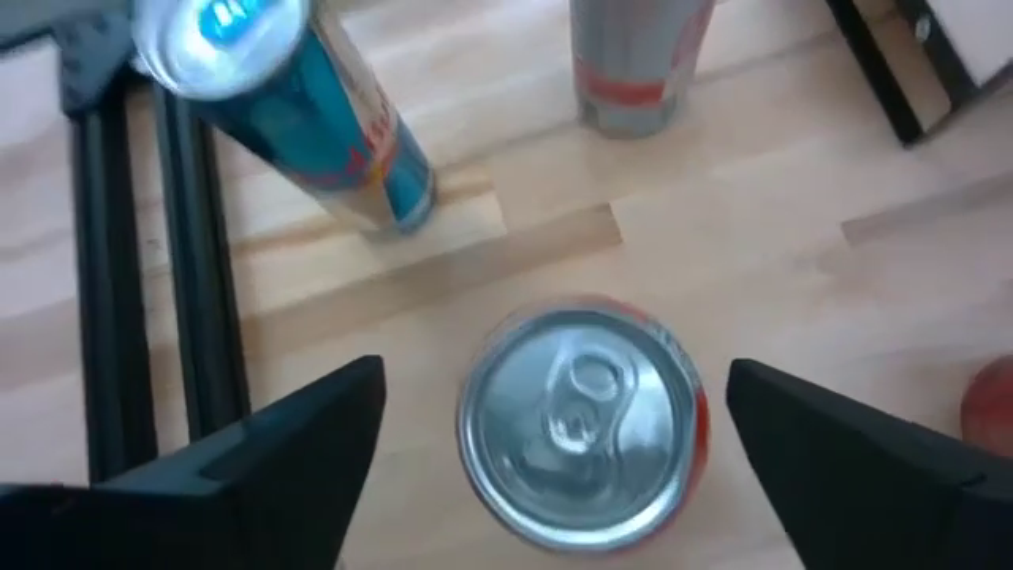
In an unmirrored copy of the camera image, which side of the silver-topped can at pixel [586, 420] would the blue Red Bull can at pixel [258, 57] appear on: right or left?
left
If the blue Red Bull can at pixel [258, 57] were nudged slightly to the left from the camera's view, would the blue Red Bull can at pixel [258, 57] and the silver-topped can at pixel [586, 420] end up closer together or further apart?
further apart
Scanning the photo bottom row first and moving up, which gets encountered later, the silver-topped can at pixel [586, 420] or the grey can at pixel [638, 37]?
the grey can
